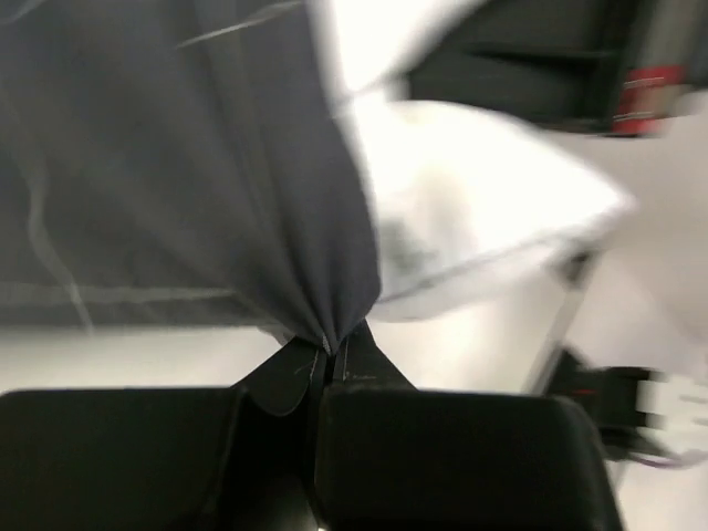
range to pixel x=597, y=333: 65.4 cm
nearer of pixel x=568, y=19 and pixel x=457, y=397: pixel x=457, y=397
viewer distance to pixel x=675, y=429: 38.3 cm
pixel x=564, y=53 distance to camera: 15.8 cm
